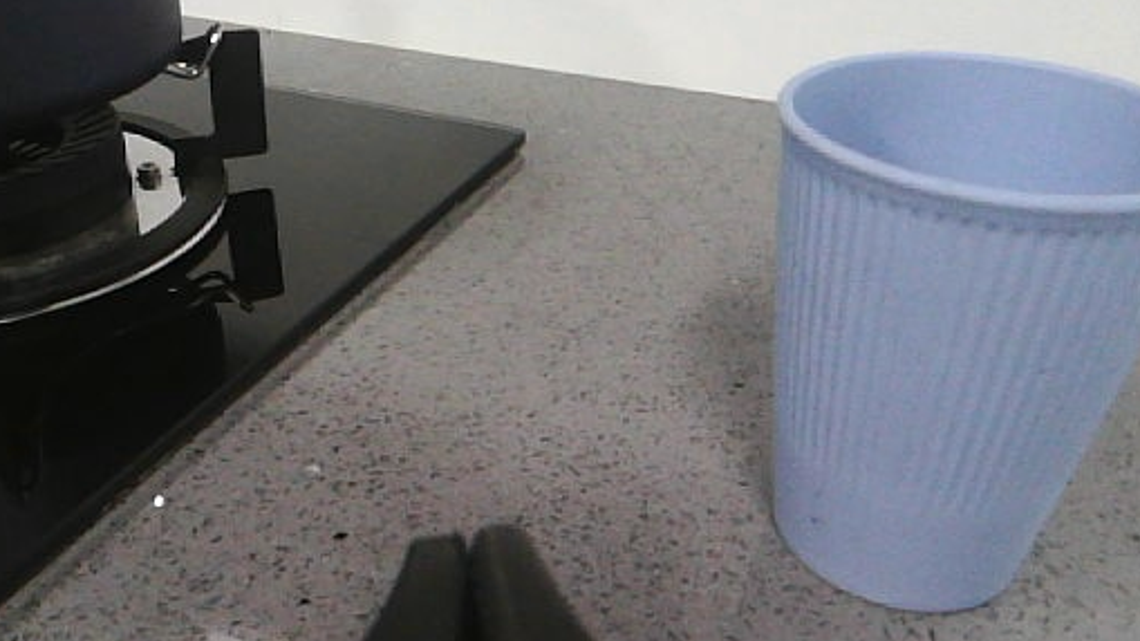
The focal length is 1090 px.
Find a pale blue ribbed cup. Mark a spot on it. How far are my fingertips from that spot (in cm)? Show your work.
Where the fingertips would meet: at (487, 613), depth ≈ 11.7 cm
Pale blue ribbed cup: at (982, 225), depth ≈ 18.7 cm
Ahead = object depth − fingertip depth = 18.7 − 11.7 = 7.0 cm
Right of the fingertips ≈ 8.4 cm
Down from the fingertips ≈ -4.7 cm
Straight-line distance = √(ahead² + right² + down²) = √(7.0² + 8.4² + (-4.7)²) = 11.9 cm
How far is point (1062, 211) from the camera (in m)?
0.182
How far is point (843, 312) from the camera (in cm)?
20.9
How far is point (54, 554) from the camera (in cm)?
26.0
